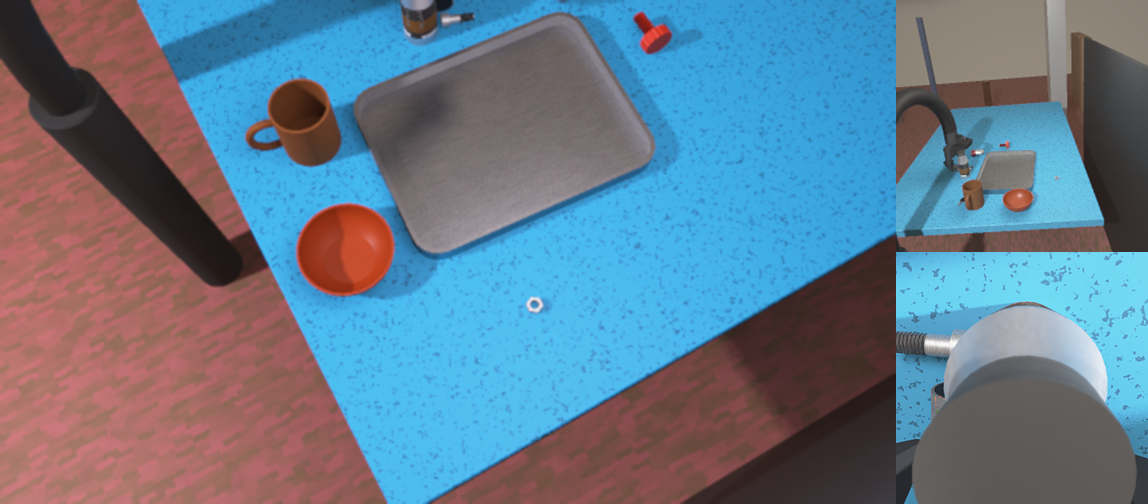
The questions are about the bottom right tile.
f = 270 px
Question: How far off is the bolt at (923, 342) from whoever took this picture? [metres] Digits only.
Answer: 0.140

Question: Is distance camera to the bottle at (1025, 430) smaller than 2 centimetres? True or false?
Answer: False.

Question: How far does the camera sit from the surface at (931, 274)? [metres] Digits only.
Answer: 0.144

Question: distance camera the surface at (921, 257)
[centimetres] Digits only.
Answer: 14.2

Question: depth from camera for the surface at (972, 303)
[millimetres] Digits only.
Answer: 148

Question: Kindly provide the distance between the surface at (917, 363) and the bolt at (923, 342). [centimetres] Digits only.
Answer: 2.3

